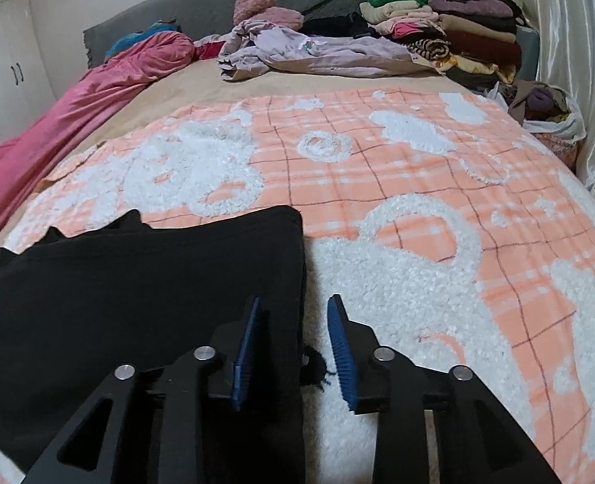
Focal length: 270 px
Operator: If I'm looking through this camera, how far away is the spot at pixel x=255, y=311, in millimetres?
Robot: 108
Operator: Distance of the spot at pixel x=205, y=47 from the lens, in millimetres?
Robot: 1163
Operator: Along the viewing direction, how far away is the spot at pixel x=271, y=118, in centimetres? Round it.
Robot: 36
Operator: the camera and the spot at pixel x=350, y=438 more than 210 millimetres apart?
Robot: No.
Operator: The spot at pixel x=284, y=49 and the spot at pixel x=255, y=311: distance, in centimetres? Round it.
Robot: 76
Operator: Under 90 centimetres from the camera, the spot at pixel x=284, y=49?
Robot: Yes.
